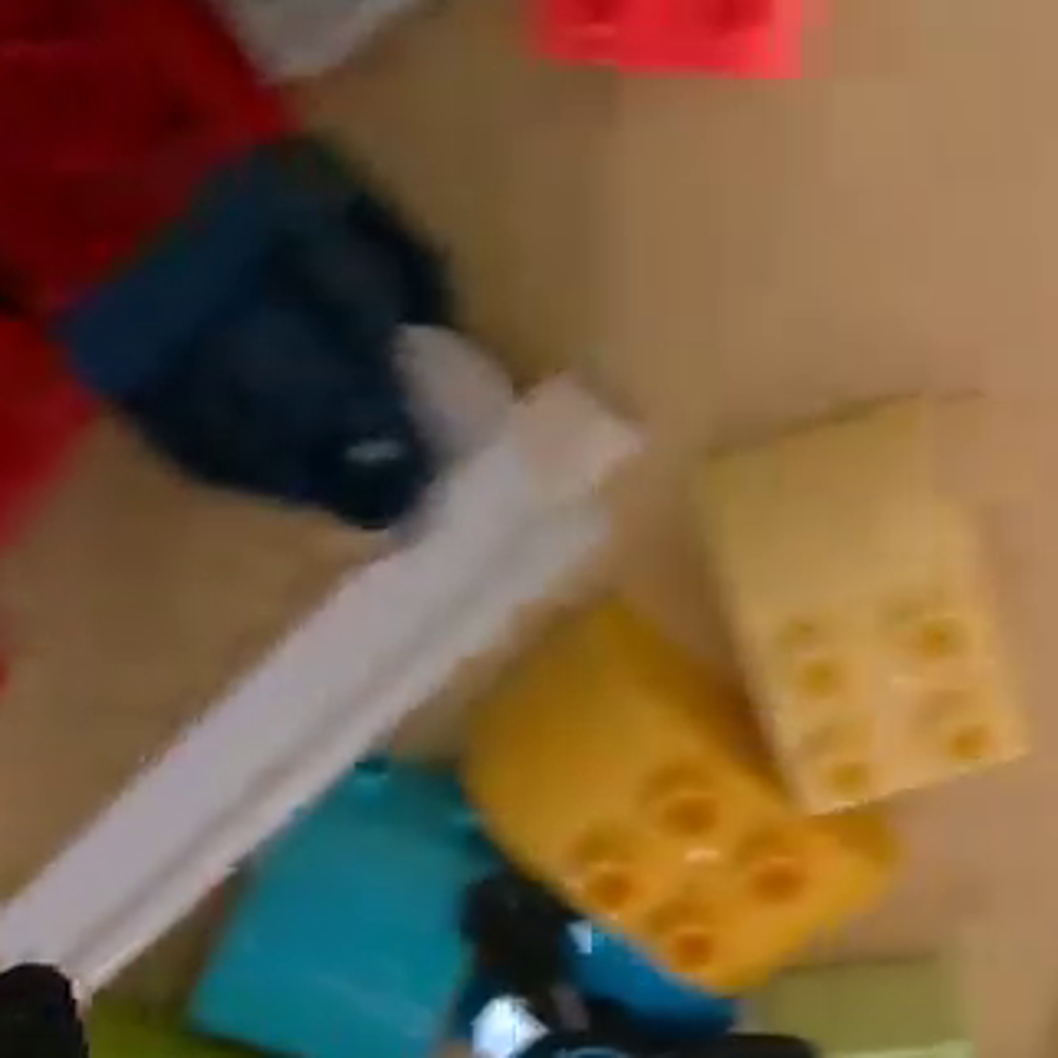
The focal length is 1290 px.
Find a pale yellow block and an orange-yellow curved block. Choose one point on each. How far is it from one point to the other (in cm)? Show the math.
Pale yellow block: at (869, 602), depth ≈ 16.5 cm
Orange-yellow curved block: at (668, 796), depth ≈ 17.4 cm
Offset in the image plane ≈ 3.7 cm
Depth offset = 17.4 - 16.5 = 0.9 cm
Total distance = √(offset in the image plane² + depth offset²) = √(3.7² + 0.9²) = 3.8 cm
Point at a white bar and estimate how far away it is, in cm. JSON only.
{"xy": [307, 688], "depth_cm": 14.5}
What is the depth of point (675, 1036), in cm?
19.2
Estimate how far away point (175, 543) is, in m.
0.181
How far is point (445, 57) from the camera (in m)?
0.154
